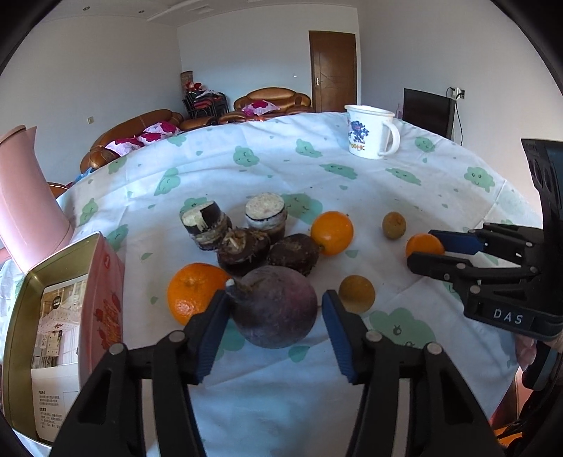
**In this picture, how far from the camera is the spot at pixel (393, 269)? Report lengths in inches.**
~6.5 in.

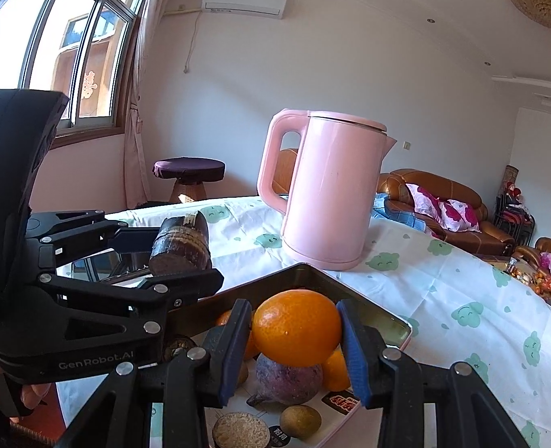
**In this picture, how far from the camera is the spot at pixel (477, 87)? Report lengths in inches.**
~90.6 in.

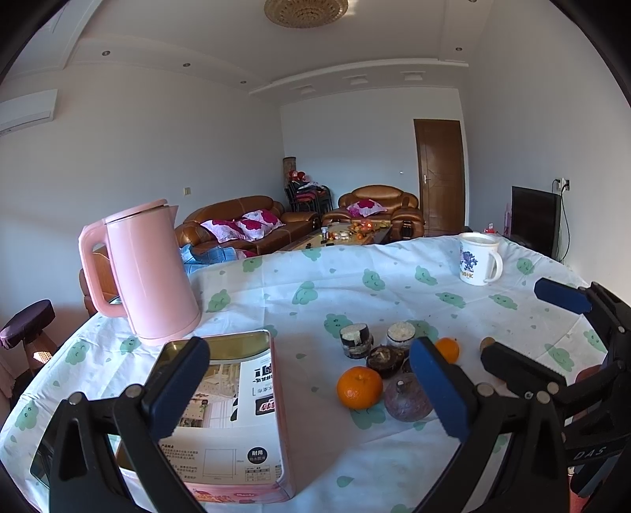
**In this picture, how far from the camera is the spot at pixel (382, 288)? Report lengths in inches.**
~18.4 in.

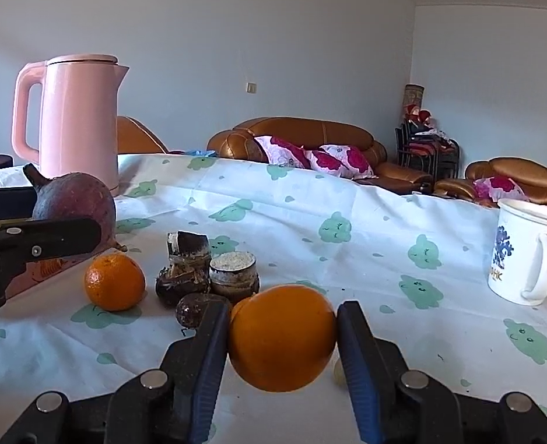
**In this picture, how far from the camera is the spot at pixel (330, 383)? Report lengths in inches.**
~7.8 in.

